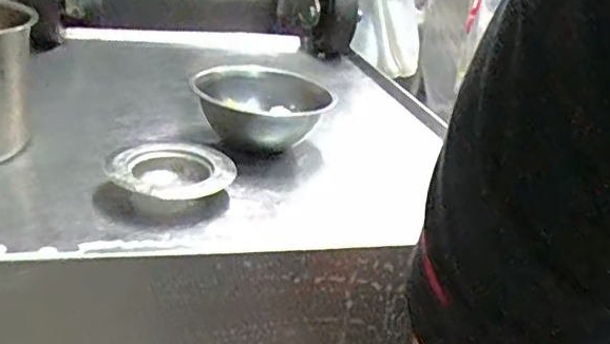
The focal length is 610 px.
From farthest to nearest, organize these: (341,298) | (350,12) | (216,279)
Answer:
1. (350,12)
2. (341,298)
3. (216,279)

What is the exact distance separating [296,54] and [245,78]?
0.424 m

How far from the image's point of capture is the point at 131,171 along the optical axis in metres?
0.520

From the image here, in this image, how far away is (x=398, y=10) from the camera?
50.39 inches

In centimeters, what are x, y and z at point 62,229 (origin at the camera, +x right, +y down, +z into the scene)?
(-18.6, 4.4, 46.0)

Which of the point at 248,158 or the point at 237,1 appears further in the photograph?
the point at 237,1

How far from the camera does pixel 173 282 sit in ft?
1.487

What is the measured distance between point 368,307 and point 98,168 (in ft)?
0.884

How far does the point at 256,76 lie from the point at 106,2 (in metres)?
0.546

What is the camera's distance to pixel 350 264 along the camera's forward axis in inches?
19.58

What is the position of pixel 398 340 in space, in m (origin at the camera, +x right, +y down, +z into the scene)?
(0.086, 0.155, 0.558)

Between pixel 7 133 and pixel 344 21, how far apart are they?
0.595m

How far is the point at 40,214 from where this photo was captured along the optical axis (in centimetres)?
47.5

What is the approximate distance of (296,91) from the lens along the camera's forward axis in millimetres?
705

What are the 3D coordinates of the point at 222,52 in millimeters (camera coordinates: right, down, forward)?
(-141, -204, 1035)

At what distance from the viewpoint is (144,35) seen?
3.205 feet

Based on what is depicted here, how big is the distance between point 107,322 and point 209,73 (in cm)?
31.0

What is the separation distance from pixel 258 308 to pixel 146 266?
0.328ft

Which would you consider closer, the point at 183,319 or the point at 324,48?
the point at 183,319

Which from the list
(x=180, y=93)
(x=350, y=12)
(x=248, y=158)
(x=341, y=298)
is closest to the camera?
(x=341, y=298)

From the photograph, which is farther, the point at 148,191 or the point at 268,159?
the point at 268,159

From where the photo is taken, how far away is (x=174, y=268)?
453mm

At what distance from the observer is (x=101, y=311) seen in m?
0.443
